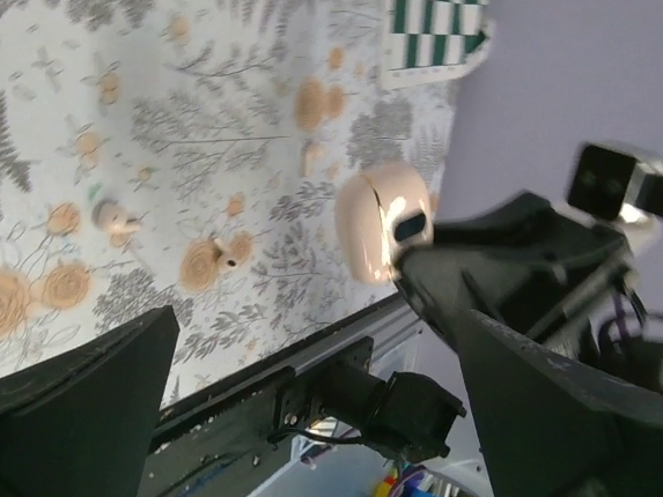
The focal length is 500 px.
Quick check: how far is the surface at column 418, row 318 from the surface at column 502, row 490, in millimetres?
Approximately 724 millimetres.

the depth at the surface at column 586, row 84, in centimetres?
Roughly 68.3 centimetres from the viewpoint.

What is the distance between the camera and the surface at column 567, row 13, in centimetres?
About 68.2 centimetres from the camera.

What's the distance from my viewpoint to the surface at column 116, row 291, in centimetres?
Close to 31.2 centimetres.

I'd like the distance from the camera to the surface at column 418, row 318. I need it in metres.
0.825 metres from the camera.

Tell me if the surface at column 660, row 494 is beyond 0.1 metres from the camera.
No

